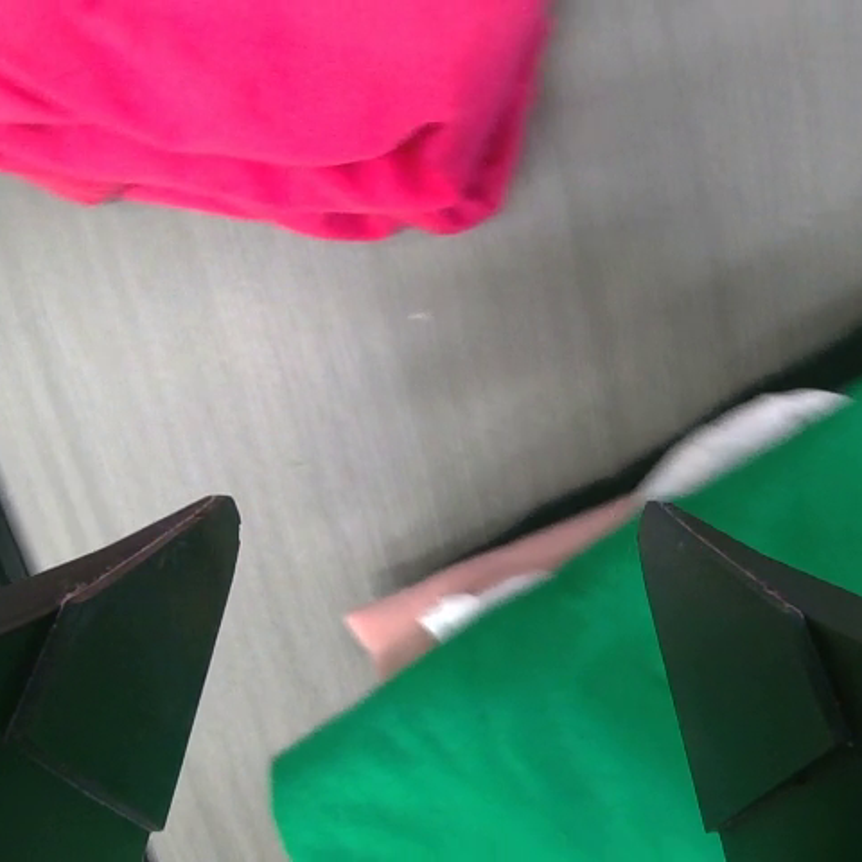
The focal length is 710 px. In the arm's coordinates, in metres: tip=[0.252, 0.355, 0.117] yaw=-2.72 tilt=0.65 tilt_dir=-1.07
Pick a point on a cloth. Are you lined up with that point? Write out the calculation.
Cloth: at (325, 117)
Spot straight below the gripper: (455, 417)
Gap right in the picture ~ -0.031 m
Gap up in the picture ~ 0.087 m
Picture right, in the arm's axes = (cos(yaw), sin(yaw)) = (cos(-2.72), sin(-2.72)) = (-0.912, -0.409)
Picture up, in the arm's axes = (-sin(yaw), cos(yaw)) = (0.409, -0.912)
Move = gap right * picture right + gap up * picture up = -0.031 * (-0.912, -0.409) + 0.087 * (0.409, -0.912) = (0.064, -0.067) m
Goal = tip + move = (0.252, 0.355) + (0.064, -0.067) = (0.316, 0.288) m
Length of the move = sqrt(0.064**2 + (-0.067)**2) = 0.093 m
Lined up (within 0.02 m)? 0.093 >= 0.02, so no
